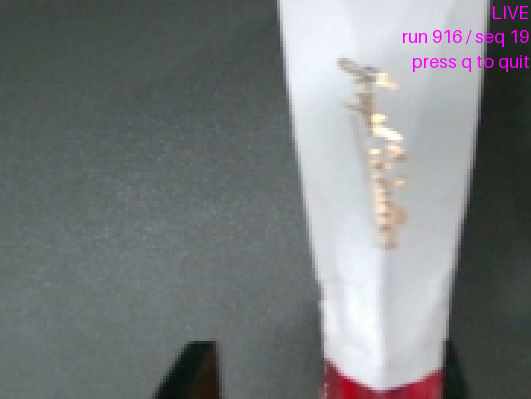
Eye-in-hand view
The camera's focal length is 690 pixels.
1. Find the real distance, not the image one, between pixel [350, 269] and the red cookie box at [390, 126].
2.5 centimeters
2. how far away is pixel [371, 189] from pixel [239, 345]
13.3 centimeters
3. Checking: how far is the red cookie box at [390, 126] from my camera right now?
10.3 centimeters
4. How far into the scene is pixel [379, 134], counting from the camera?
10.4 centimeters
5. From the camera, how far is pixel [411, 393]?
11.6 centimeters
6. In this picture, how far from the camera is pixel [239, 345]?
22.8 centimeters
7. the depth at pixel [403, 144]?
10.4 centimeters
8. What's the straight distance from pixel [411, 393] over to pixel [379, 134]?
4.5 centimeters
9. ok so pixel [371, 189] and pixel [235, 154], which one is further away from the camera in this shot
pixel [235, 154]
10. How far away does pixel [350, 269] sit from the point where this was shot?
11.2 centimeters
